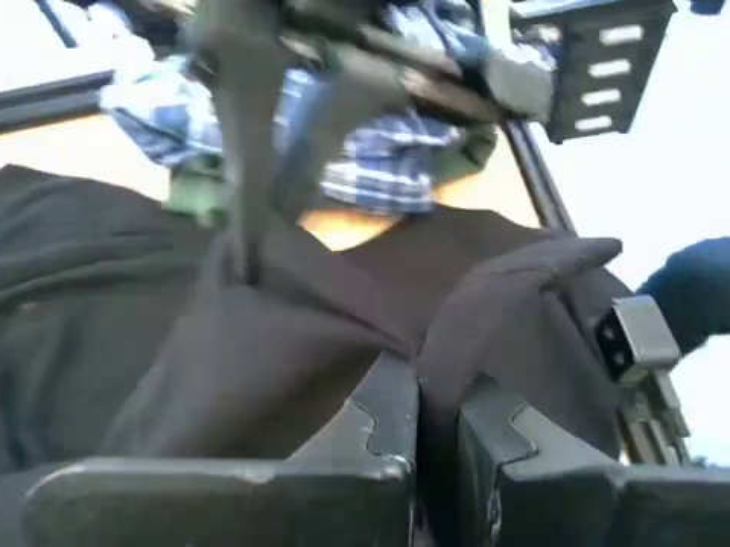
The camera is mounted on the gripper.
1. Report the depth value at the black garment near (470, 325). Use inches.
It's roughly 3.6in from the lens.
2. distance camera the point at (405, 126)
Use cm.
42.7cm, roughly.
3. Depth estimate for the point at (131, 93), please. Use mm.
I'd say 465mm.
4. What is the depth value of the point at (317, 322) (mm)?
Its depth is about 153mm.
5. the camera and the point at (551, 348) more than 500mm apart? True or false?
False.
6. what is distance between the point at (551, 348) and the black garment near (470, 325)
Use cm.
Approximately 29.4cm.
